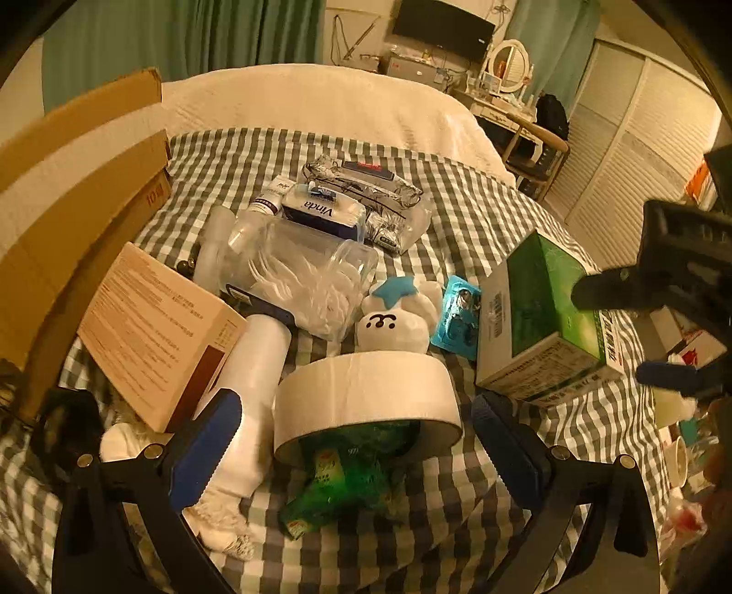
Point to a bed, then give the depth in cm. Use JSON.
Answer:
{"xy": [320, 105], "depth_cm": 34.8}

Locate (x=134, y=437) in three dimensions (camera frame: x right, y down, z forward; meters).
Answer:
(-0.118, 0.067, 0.102)

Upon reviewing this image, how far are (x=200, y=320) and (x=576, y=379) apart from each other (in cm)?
20.4

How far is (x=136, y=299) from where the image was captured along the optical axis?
109 millimetres

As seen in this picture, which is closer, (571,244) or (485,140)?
(571,244)

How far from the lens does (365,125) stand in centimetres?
35.4

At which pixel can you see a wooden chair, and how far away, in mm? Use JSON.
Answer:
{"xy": [535, 151], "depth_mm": 1672}

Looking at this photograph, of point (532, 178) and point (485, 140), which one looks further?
point (532, 178)

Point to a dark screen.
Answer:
(444, 23)

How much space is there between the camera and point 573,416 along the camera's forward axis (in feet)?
0.510

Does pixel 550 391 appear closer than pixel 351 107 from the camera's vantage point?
Yes

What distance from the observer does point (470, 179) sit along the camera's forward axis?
1.034ft

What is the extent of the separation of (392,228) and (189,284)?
0.176 meters

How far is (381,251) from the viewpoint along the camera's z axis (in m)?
0.226

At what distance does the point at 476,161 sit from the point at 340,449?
46.9 centimetres

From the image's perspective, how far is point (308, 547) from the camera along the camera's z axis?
92 millimetres

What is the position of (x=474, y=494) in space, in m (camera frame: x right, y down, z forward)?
(0.061, 0.094, 0.112)

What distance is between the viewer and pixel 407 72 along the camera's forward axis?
1336 mm

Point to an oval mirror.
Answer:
[505,63]

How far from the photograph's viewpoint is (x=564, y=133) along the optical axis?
1545 millimetres

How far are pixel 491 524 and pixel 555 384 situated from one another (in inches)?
3.53
